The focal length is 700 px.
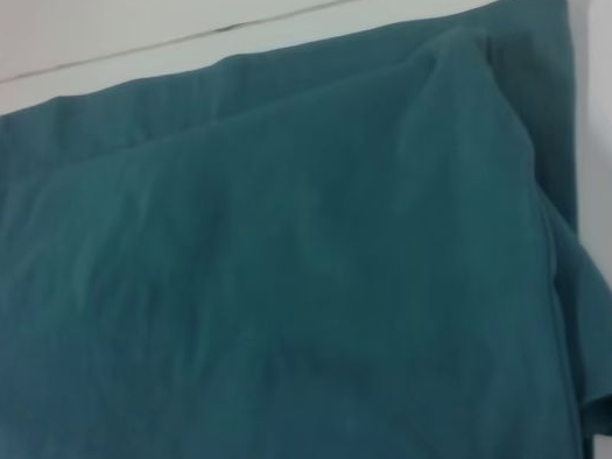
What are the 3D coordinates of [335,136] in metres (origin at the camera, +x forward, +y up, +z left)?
(0.311, 0.041, -0.013)

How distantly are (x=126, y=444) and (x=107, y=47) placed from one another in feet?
0.766

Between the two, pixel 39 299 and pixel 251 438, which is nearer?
pixel 251 438

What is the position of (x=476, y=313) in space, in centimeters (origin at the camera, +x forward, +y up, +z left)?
(25.1, -3.0, -6.0)

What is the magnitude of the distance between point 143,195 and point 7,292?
0.281ft

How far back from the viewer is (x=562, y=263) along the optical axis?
0.246 metres

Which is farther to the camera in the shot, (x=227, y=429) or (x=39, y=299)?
(x=39, y=299)

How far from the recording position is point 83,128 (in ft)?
1.278

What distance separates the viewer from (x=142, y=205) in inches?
13.33

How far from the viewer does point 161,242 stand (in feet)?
1.064

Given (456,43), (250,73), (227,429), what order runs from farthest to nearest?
(250,73), (456,43), (227,429)

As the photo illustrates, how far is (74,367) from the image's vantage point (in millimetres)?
316

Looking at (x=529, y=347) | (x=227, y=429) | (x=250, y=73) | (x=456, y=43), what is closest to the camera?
(x=529, y=347)

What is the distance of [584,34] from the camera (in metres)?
0.288

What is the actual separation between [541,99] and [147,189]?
18.3 centimetres

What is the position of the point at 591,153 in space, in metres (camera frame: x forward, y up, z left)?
(0.265, 0.028, -0.106)

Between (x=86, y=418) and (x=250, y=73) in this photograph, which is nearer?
(x=86, y=418)

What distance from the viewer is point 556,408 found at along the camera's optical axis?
22.5cm

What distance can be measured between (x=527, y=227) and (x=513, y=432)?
73 millimetres

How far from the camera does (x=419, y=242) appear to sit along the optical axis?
27.3cm

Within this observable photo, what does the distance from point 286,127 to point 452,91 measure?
7.6 cm

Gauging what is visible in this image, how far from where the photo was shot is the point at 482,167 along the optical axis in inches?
10.80

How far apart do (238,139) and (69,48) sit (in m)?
0.158
